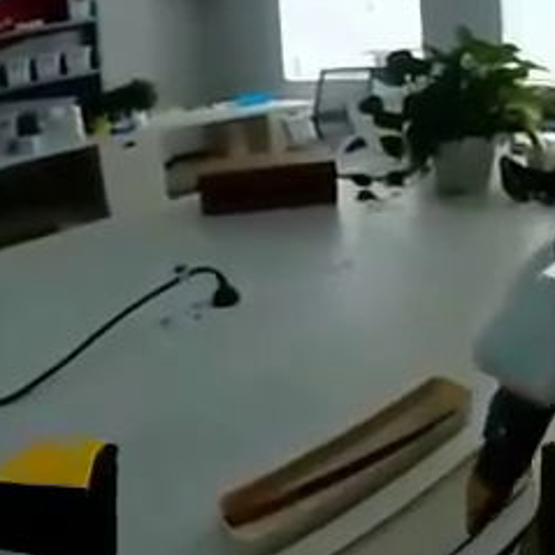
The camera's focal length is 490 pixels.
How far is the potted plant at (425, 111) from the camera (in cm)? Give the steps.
Physical size ≈ 38.2 cm
Edge pixels: (365, 111), (537, 111)
Apparent size = 537 - 365 = 172 px
Distance from the camera = focal length · physical size / apparent size = 490 · 38.2 / 172 = 108.8 cm
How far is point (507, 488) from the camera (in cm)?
25.0
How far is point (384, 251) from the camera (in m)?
0.799
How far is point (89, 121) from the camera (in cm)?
322.8
